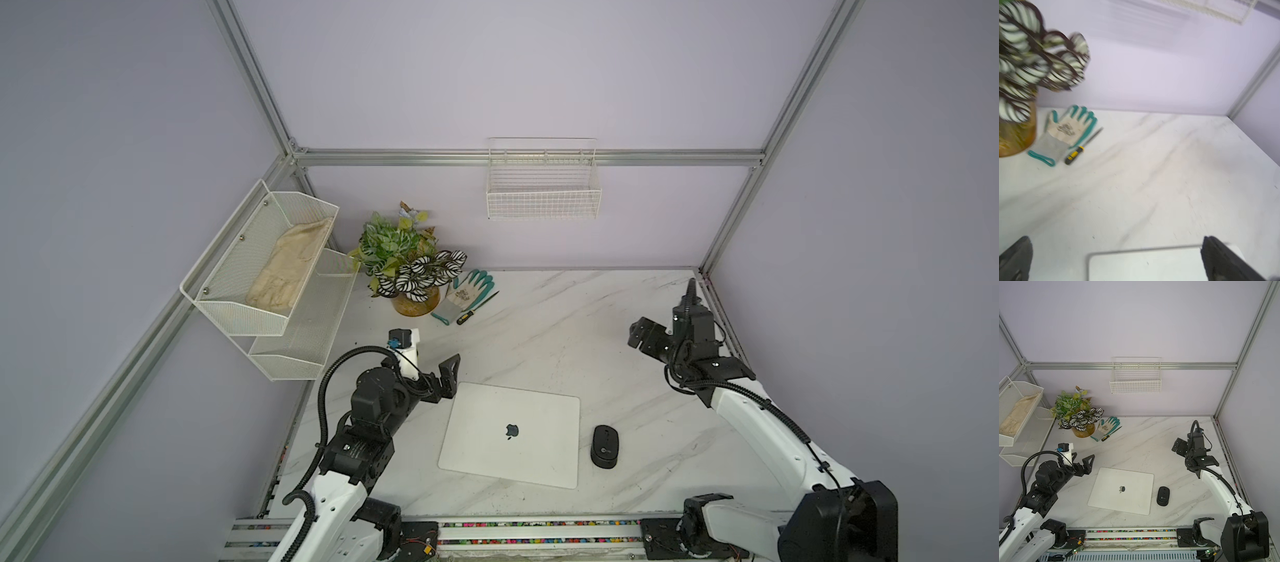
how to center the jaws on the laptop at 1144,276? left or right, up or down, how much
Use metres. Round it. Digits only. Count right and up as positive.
+0.04, -0.20

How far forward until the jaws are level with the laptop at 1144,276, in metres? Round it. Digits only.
0.09

